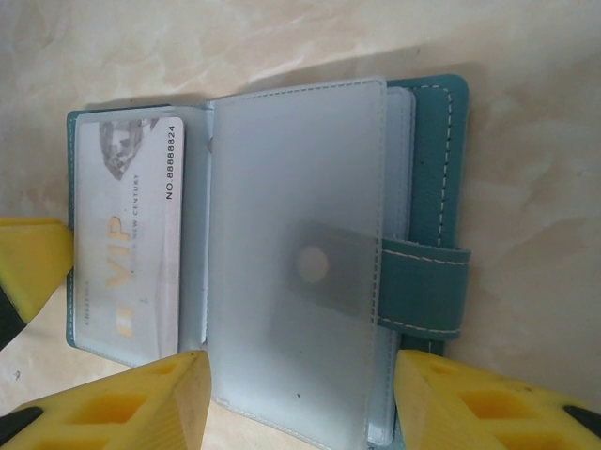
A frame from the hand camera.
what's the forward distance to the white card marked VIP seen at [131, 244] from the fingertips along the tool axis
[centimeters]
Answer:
5.1
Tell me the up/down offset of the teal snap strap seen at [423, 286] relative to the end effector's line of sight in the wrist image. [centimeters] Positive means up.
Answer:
2.1
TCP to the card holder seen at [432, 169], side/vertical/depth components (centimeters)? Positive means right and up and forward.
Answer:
(3.2, 4.6, 2.0)
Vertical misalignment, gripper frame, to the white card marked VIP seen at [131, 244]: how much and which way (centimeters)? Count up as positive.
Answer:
0.9
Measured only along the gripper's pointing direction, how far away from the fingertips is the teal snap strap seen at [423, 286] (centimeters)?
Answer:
0.5
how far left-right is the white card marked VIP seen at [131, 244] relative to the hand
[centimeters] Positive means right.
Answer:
-6.2
